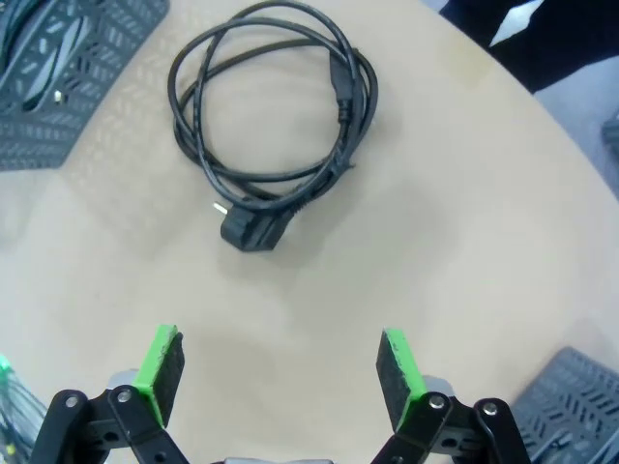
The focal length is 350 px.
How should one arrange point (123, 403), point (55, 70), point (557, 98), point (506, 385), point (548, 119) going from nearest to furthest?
1. point (123, 403)
2. point (55, 70)
3. point (548, 119)
4. point (506, 385)
5. point (557, 98)

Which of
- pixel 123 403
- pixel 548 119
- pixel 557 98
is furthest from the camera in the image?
pixel 557 98

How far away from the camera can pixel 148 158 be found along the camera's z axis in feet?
0.90

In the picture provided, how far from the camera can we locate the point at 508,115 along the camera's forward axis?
24.9 centimetres

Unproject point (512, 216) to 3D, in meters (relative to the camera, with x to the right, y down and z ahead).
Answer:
(0.168, -0.020, 0.258)

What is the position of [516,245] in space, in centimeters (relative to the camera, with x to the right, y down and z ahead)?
(17.4, 0.4, 26.0)

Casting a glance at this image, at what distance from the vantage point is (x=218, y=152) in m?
0.27

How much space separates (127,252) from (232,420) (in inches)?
7.21

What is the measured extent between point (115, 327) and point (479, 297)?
1.082 ft

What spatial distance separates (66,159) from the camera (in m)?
0.28

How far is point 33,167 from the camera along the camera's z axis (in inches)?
9.60

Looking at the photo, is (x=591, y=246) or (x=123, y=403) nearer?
(x=123, y=403)

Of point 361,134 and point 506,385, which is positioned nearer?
point 361,134

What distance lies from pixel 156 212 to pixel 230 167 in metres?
0.08

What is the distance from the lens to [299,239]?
0.27 m

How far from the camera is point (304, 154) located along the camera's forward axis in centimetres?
26.6

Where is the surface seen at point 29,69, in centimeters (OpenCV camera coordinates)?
(-19.2, -11.8, 16.4)

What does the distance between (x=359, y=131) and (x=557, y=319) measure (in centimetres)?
24.7

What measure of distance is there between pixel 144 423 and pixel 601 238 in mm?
369

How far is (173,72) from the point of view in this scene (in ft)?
0.78

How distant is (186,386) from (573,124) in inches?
56.48

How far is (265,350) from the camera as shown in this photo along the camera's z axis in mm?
286

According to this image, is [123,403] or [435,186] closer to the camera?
[123,403]
